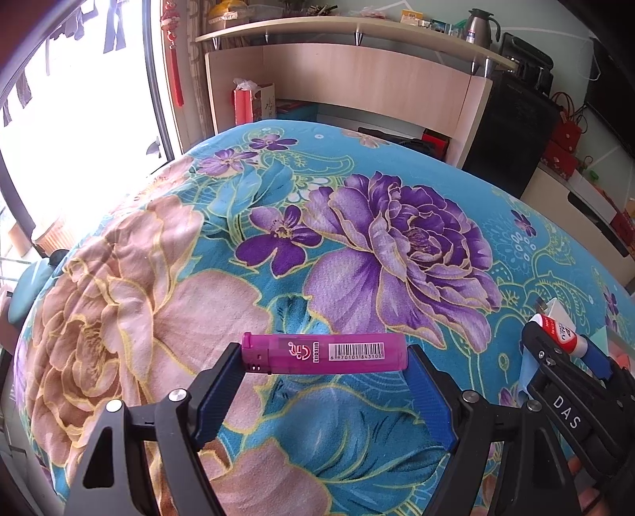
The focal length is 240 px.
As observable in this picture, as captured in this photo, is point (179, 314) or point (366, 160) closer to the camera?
point (179, 314)

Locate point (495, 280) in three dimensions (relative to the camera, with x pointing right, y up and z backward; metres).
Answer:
(0.161, -0.001, -0.185)

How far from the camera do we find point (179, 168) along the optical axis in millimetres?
247

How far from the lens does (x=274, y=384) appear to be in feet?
0.41

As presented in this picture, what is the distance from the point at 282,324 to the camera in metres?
0.15

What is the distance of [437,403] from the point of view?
0.07 meters

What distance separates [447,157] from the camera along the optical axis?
3.393 ft

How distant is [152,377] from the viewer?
11.7 centimetres

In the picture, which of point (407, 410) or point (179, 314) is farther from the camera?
point (179, 314)

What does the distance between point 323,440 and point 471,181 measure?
0.35m

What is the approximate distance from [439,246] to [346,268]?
9.5cm

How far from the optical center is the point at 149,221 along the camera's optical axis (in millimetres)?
182

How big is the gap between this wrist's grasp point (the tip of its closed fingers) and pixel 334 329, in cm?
2.2

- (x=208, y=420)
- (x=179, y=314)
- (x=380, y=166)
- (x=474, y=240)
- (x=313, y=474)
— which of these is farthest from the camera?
(x=380, y=166)

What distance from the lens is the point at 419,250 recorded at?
198 millimetres

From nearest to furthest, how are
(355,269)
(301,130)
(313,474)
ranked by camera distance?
(313,474) → (355,269) → (301,130)

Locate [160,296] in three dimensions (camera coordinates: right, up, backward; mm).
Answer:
(-119, -12, -151)

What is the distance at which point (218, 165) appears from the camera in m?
0.25

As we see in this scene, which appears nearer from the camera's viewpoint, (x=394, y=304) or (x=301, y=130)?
(x=394, y=304)

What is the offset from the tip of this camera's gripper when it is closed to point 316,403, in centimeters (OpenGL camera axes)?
(-0.3, -3.3, 0.8)

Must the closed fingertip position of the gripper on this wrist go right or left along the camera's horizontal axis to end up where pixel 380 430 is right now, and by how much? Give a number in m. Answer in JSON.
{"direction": "right", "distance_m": 0.032}

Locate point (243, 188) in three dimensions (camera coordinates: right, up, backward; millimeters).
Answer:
(-80, 93, -227)

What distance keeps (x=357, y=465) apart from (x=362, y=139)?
38.3cm

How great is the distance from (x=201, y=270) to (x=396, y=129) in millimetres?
1513

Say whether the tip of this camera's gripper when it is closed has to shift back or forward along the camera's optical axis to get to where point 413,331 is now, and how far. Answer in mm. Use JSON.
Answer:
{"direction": "forward", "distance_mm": 23}

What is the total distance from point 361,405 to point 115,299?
192 mm

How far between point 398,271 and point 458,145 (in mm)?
972
